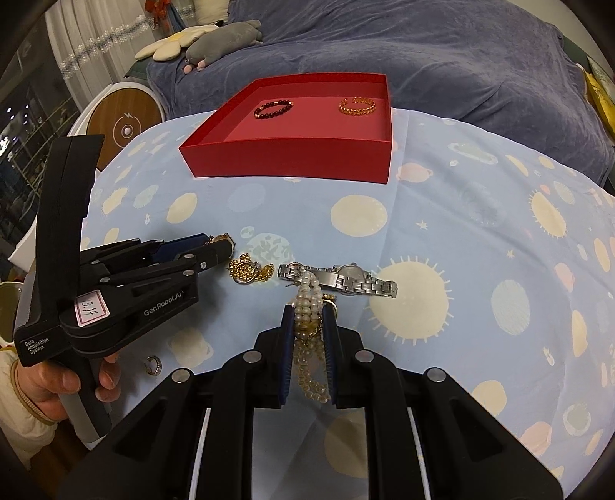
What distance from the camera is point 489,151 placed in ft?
0.752

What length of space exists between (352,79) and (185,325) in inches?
16.51

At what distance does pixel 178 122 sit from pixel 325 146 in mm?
440

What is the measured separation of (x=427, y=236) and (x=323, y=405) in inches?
6.02

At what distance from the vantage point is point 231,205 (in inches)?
9.24

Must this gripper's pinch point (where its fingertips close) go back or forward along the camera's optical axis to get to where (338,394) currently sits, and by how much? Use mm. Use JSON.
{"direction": "back", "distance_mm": 68}

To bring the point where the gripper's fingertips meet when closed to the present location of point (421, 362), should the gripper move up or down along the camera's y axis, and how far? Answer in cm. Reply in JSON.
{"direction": "down", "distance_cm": 3.8}

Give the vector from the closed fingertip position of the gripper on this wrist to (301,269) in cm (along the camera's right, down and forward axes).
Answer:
(-0.6, -2.2, 4.7)

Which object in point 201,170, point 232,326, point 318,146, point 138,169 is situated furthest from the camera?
point 138,169

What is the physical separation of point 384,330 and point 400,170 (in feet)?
0.548

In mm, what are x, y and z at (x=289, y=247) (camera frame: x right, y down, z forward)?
(-15, -2, 196)

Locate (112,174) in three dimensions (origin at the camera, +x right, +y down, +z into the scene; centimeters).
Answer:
(-43.4, -16.6, 37.1)

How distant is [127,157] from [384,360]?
612mm

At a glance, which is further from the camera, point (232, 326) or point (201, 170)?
point (201, 170)

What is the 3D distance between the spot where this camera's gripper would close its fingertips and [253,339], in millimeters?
56

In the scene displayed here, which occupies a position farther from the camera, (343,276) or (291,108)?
(291,108)

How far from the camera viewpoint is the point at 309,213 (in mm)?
213

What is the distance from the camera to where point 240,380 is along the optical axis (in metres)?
0.061

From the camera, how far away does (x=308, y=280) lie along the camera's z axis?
0.135 metres

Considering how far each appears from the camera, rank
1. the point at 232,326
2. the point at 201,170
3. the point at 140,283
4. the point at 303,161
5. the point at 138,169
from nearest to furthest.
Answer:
the point at 140,283 → the point at 232,326 → the point at 303,161 → the point at 201,170 → the point at 138,169

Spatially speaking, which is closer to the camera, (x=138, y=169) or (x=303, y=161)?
(x=303, y=161)

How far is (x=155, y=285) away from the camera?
0.110m

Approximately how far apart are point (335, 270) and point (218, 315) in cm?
9.7

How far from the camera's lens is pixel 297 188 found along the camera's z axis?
0.766 feet

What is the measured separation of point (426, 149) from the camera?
0.240m

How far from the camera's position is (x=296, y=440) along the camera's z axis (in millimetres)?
115

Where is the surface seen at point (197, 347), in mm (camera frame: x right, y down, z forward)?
(-85, 76, 157)
